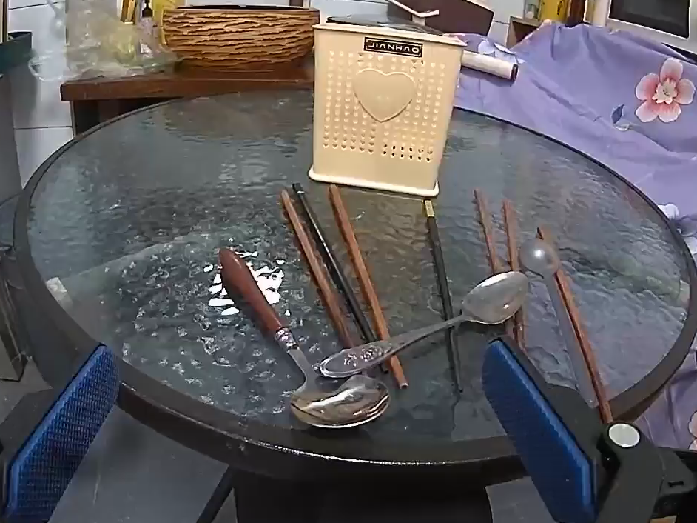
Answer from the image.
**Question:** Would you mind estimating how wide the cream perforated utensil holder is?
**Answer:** 130 millimeters

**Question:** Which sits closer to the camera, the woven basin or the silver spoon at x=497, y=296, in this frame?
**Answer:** the silver spoon

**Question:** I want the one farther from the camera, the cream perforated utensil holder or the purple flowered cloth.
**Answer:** the purple flowered cloth

